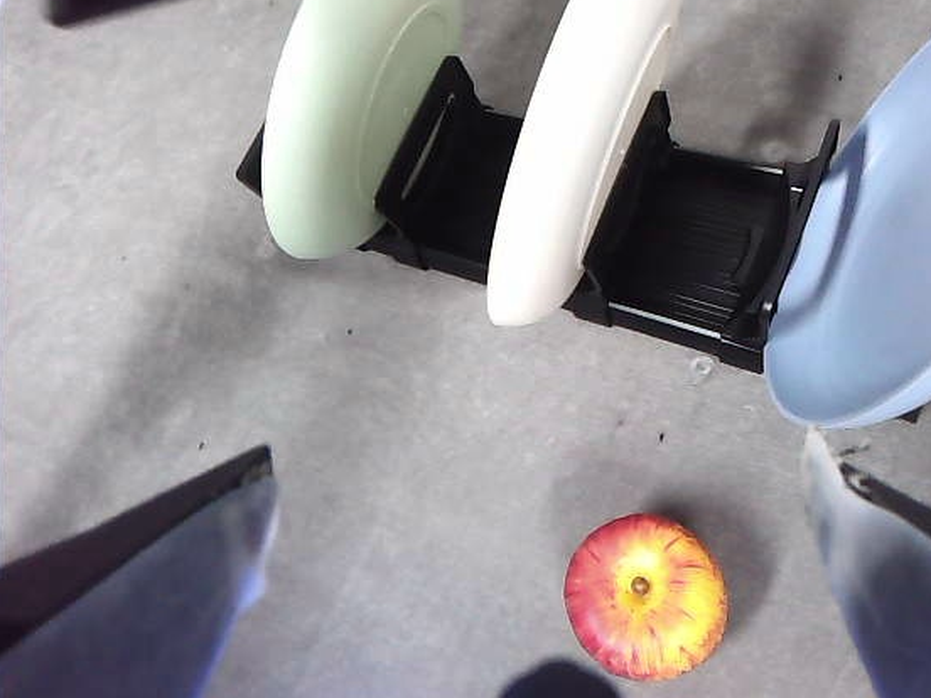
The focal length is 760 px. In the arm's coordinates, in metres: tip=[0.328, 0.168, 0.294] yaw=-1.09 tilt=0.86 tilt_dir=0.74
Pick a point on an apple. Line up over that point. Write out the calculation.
Apple: pixel (648, 599)
Spot straight below the gripper: (684, 597)
Gap right in the image ≈ -0.016 m
Gap up in the image ≈ 0.000 m
Image right, in the arm's axes = (cos(yaw), sin(yaw)) = (cos(-1.09), sin(-1.09)) = (0.462, -0.887)
Image up, in the arm's axes = (-sin(yaw), cos(yaw)) = (0.887, 0.462)
Move = gap right × image right + gap up × image up = -0.016 × (0.462, -0.887) + 0.000 × (0.887, 0.462) = (-0.007, 0.014) m
Target = tip + move = (0.328, 0.168) + (-0.007, 0.014) = (0.321, 0.182) m
Length of the move = √((-0.007)² + 0.014²) = 0.016 m
Lined up already (within 0.02 m)? 0.016 < 0.02, so yes
